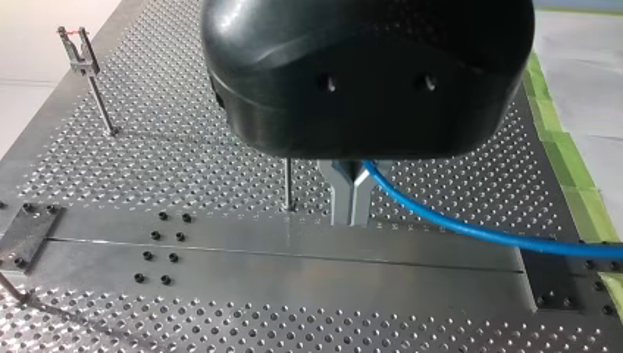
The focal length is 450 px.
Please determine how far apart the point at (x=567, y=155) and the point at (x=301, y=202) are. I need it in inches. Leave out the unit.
16.2
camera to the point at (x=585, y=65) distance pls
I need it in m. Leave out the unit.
0.854
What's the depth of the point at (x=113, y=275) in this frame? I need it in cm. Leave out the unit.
51.3
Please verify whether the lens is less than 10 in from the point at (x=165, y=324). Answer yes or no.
no
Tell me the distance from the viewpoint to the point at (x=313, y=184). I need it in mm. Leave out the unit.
618
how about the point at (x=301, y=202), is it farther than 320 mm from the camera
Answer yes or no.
yes
